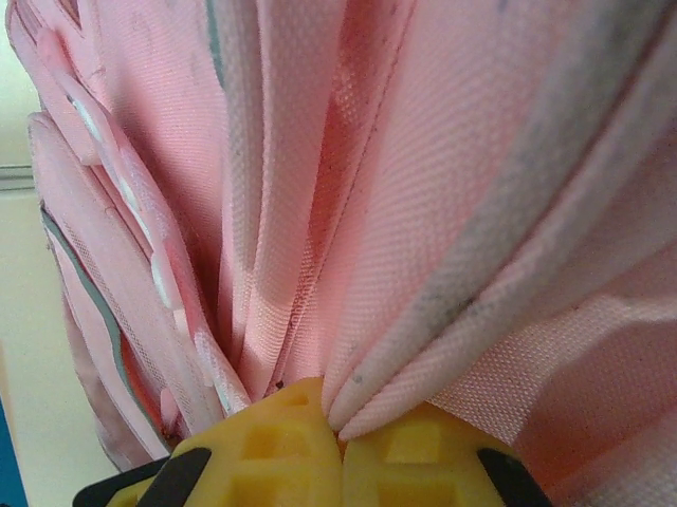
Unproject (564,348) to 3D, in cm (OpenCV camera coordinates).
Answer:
(4.0, 1.7, 7.2)

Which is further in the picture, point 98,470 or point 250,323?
point 98,470

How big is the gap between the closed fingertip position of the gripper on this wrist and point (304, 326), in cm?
1.9

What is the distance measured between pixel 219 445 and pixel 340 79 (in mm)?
63

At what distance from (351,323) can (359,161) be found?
30 mm

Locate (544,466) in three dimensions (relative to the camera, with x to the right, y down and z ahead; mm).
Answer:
(40, 41, 80)

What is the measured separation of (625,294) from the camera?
0.07 meters

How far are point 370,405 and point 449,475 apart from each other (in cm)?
1.6

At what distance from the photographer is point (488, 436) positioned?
0.219 ft

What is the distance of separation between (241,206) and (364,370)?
40 millimetres

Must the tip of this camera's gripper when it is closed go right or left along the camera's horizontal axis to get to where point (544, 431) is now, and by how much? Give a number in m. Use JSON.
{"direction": "right", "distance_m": 0.038}

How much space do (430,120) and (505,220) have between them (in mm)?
17

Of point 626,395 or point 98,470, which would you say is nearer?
point 626,395

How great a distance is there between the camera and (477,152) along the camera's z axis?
5.2 cm

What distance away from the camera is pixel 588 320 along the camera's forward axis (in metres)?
0.07

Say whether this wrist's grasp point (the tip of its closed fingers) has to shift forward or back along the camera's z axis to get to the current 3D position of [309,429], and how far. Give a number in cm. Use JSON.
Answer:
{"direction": "back", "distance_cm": 2.4}

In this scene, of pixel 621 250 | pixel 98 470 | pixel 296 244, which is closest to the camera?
pixel 621 250

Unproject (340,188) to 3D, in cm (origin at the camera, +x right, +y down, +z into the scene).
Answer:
(0.1, -1.3, 8.3)

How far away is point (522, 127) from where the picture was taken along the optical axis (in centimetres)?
4.8

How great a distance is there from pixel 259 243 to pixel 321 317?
22 mm

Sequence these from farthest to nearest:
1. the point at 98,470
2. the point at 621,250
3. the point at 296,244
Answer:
the point at 98,470 > the point at 296,244 > the point at 621,250

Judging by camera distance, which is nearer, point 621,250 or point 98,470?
point 621,250

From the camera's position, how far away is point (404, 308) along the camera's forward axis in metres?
0.06

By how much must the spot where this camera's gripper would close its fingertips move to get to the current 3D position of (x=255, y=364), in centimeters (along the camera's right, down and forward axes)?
(-2.2, -0.6, 1.0)

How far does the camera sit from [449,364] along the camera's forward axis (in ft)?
0.20

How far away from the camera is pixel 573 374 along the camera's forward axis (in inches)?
2.88

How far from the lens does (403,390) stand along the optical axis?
64 millimetres
